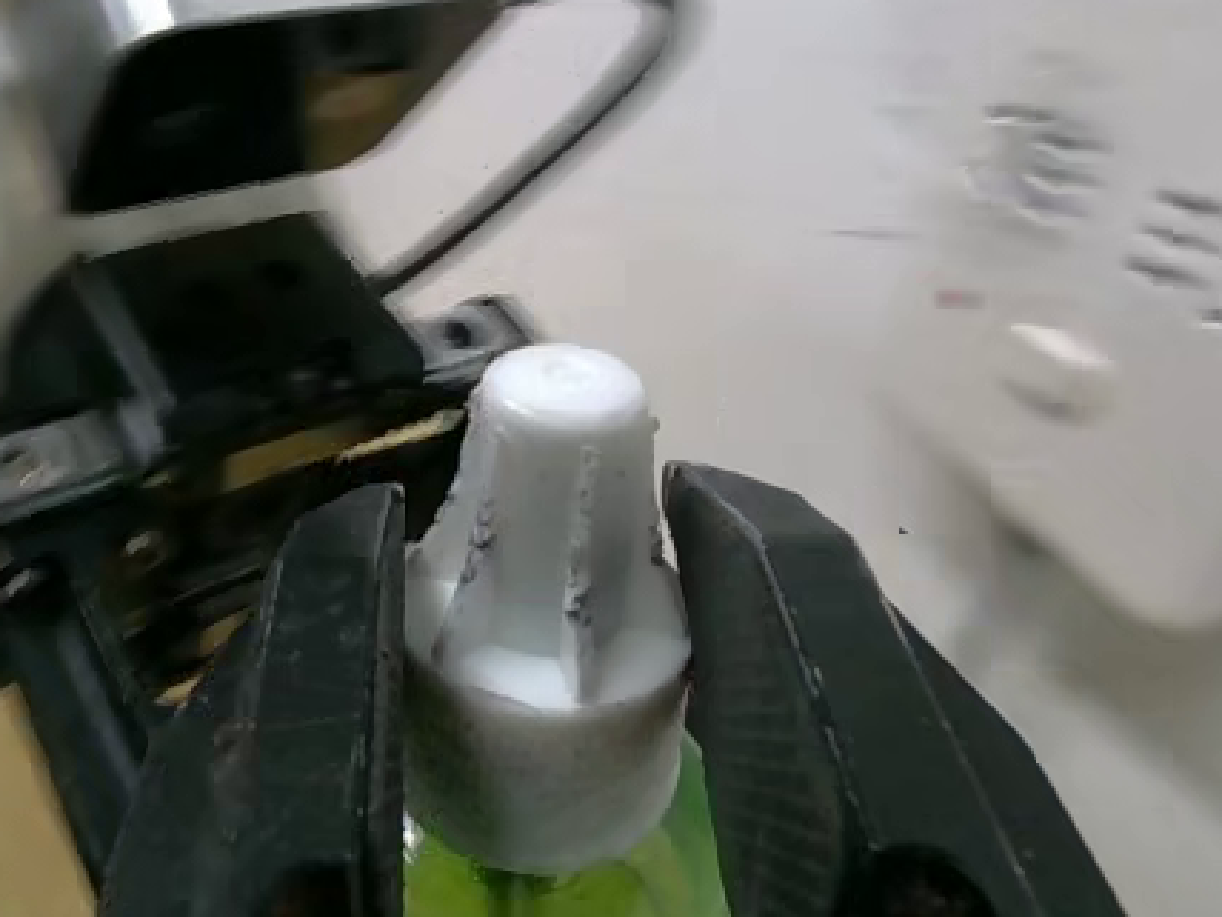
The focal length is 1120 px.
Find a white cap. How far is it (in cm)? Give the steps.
Location: (546, 641)
Edge pixels: (546, 347), (546, 872)
Span in pixels = 872 - 347 = 525 px
True span ≈ 4.3 cm
Depth = focal length · true span / span in pixels = 1120 · 4.3 / 525 = 9.2 cm
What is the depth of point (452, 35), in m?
0.113
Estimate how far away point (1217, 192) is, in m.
0.176
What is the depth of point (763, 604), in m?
0.077
